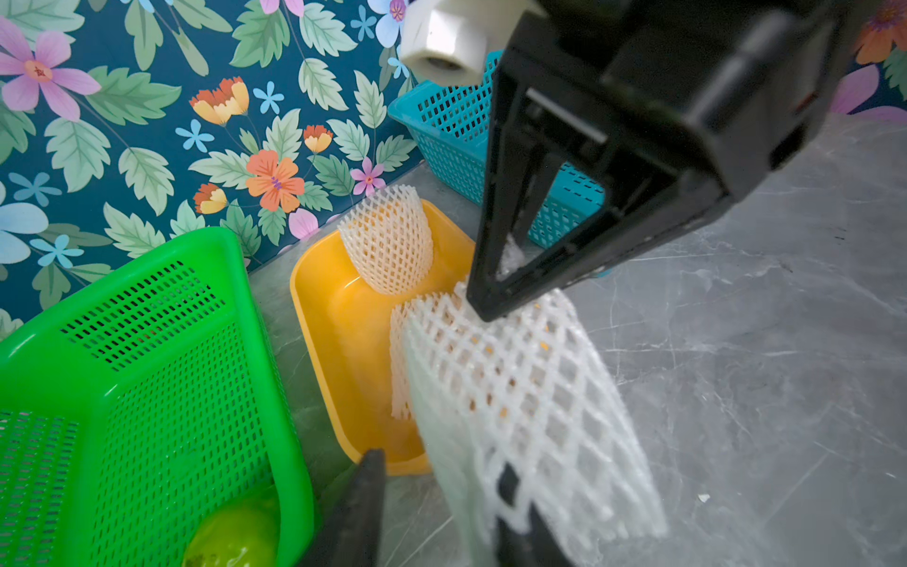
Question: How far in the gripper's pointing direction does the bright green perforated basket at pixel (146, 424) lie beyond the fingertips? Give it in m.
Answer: 0.17

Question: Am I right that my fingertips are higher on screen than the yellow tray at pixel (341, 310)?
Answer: No.

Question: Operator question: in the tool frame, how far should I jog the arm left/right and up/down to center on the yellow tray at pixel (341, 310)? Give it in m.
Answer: 0.11 left and 0.10 down

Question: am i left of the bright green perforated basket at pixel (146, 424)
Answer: No.

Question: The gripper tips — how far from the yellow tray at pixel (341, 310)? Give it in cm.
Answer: 28

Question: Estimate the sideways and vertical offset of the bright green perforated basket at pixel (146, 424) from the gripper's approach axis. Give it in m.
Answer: 0.30 left and 0.17 down

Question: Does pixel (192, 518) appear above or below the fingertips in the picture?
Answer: Below.

